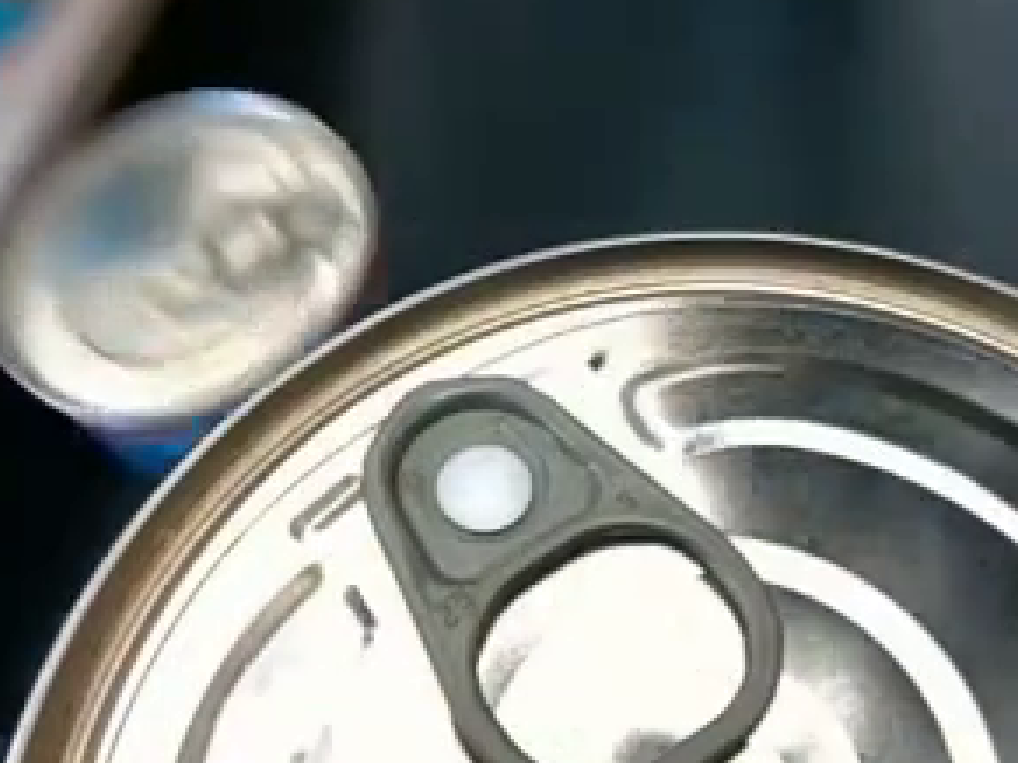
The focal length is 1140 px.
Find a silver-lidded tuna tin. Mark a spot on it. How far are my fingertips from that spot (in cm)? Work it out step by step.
Where the fingertips would meet: pixel (699, 668), depth ≈ 11.0 cm
Silver-lidded tuna tin: pixel (183, 260), depth ≈ 24.5 cm
Forward = object depth − fingertip depth = 24.5 − 11.0 = 13.5 cm
Right of the fingertips ≈ -9.9 cm
Down from the fingertips ≈ -6.5 cm
Straight-line distance = √(forward² + right² + down²) = √(13.5² + (-9.9)² + (-6.5)²) = 18.0 cm
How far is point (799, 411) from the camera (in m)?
0.087
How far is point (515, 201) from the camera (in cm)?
29.2
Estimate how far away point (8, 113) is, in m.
0.271
